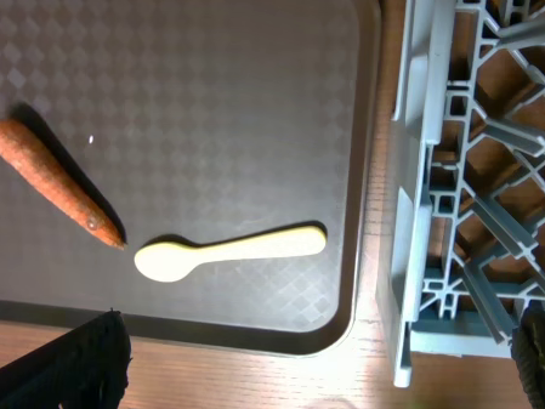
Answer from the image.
Should a centred tool travel away from or towards the right side of the frame to grab the carrot?
away from
If this photo were cut into a left photo and a right photo, which one, left or right, would the carrot mostly fit into?
left
